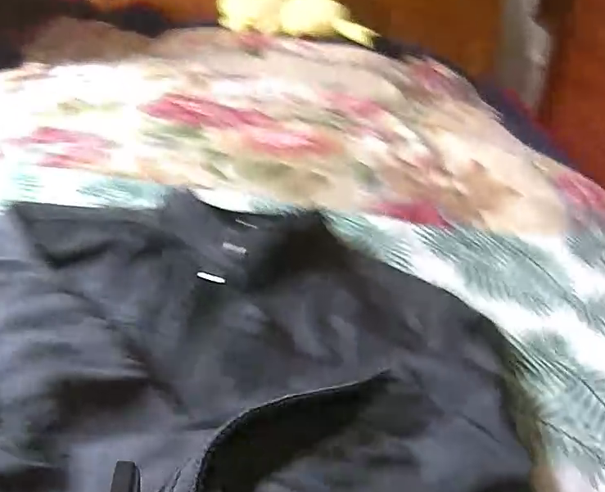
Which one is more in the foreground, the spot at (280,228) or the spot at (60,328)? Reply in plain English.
Of the spot at (60,328) and the spot at (280,228), the one nearer the lens is the spot at (60,328).
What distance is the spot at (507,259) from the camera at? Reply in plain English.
Looking through the camera, the spot at (507,259) is about 577 millimeters away.
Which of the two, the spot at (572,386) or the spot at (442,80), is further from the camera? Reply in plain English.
From the camera's viewpoint, the farther of the spot at (572,386) and the spot at (442,80) is the spot at (442,80).
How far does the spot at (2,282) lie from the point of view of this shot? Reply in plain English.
From the lens, the spot at (2,282) is about 350 millimeters away.
